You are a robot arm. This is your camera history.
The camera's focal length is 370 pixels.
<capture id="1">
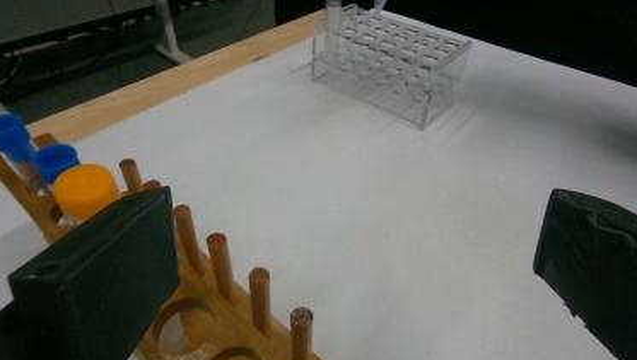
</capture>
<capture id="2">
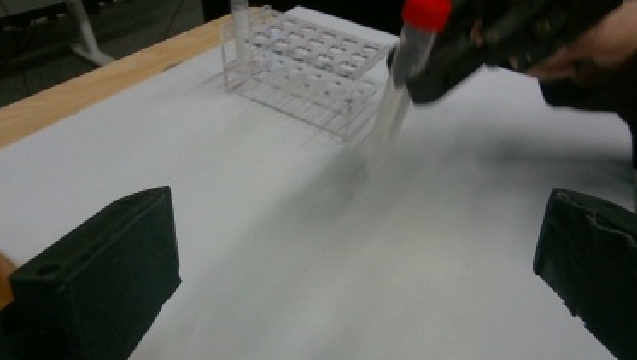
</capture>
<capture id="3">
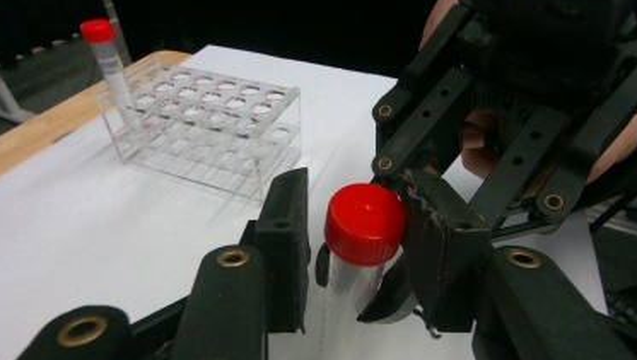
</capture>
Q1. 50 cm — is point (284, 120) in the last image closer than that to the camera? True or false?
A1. true

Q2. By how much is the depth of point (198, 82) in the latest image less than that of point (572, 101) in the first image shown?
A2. 11.3 cm

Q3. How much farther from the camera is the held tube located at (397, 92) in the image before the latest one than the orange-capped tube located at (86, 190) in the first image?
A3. 7.1 cm

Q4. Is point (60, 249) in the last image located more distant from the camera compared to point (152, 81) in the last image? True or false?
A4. false

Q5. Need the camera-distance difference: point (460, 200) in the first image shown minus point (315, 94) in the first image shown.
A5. approximately -11.9 cm

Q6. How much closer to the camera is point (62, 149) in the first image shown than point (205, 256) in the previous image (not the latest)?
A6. 10.1 cm

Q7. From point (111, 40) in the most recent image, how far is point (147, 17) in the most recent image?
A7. approximately 121.6 cm

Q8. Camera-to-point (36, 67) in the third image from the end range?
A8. approximately 168.5 cm

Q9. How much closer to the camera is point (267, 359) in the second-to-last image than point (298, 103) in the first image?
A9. 20.9 cm

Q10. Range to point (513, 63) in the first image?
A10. approximately 52.1 cm

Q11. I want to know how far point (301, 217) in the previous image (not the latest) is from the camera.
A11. approximately 29.4 cm

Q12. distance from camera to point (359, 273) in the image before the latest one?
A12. approximately 26.0 cm

